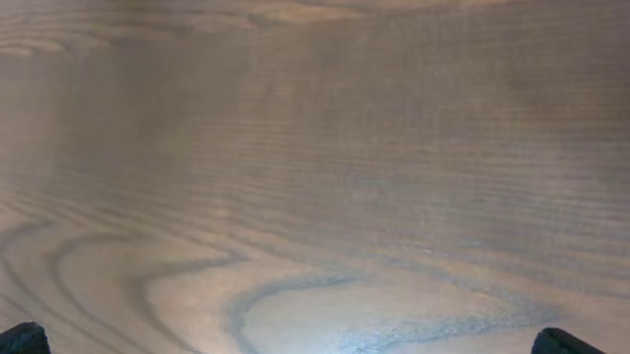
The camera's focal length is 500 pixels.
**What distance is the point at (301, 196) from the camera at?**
approximately 334 millimeters

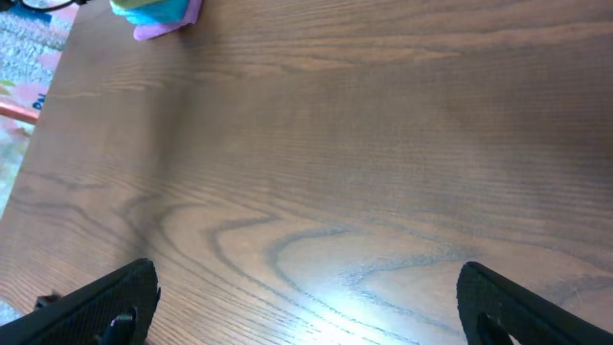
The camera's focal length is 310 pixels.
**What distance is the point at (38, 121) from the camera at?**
approximately 779 millimeters

